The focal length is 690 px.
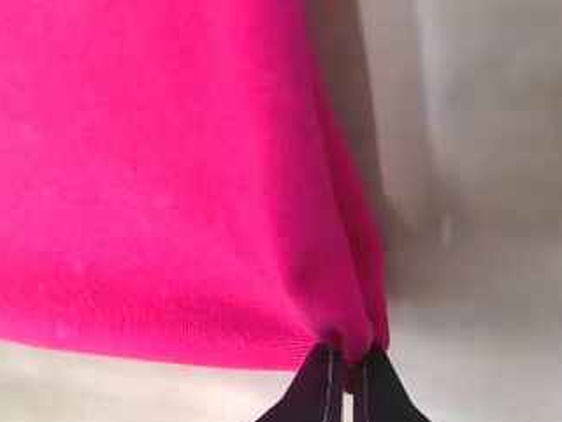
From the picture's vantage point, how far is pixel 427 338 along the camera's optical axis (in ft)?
0.513

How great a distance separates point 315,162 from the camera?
0.139 m

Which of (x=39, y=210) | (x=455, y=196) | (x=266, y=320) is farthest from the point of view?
(x=39, y=210)

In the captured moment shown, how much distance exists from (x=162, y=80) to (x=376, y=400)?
83mm

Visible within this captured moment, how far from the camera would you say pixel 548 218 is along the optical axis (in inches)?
5.08

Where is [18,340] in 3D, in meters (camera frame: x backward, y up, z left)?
(-0.209, -0.038, 0.077)

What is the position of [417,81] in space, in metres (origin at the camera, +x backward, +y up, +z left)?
(-0.132, 0.024, -0.026)

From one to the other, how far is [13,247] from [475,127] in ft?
0.424

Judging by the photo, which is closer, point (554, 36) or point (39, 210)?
point (554, 36)

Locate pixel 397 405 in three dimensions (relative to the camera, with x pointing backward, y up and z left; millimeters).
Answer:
(-101, -30, -18)

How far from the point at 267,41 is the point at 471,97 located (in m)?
0.040

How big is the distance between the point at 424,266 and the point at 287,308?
0.031m

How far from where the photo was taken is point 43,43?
163 mm

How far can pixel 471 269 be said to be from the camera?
0.143m

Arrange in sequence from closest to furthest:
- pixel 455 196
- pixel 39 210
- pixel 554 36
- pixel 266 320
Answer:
pixel 554 36, pixel 455 196, pixel 266 320, pixel 39 210

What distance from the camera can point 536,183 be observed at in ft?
0.419

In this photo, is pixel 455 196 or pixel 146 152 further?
pixel 146 152

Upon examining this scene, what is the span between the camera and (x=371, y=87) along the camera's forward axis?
5.39 inches

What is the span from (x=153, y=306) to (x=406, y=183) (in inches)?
2.82

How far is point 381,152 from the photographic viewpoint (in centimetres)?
14.2

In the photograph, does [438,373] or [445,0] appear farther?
[438,373]

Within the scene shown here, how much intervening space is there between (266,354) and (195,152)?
49 millimetres

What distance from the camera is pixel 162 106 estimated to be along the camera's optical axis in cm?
15.3
